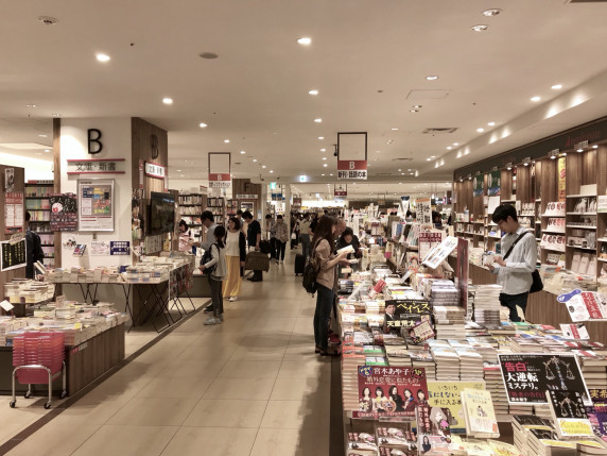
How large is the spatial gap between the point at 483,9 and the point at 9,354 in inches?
205

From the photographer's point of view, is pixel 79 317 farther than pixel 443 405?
Yes

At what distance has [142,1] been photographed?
3639 millimetres

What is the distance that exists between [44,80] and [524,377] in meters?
5.94

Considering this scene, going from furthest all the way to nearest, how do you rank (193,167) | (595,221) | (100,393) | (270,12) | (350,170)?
1. (193,167)
2. (350,170)
3. (595,221)
4. (100,393)
5. (270,12)

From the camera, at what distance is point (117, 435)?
380cm

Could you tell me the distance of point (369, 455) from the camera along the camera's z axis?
2047 millimetres

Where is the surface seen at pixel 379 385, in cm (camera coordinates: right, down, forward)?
(37, 76, 236)

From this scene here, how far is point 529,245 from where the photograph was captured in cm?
451

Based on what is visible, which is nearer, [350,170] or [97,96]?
[97,96]

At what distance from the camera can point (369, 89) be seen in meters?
6.37

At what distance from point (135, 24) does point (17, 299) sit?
378 cm

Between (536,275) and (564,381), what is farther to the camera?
(536,275)

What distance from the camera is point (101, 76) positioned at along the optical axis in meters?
5.60

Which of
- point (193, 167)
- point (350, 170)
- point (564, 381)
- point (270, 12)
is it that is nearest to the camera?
point (564, 381)

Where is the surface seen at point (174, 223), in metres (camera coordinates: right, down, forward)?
(-2.54, -0.09, 9.58)

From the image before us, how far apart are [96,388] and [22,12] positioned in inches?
136

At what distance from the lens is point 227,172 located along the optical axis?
1219cm

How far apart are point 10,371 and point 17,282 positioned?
1778 mm

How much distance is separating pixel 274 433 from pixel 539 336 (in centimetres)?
208

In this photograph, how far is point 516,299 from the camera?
4.64 metres

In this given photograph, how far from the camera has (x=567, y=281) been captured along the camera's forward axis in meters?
5.95

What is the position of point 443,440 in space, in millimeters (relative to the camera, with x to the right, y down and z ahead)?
(584, 888, 2041)
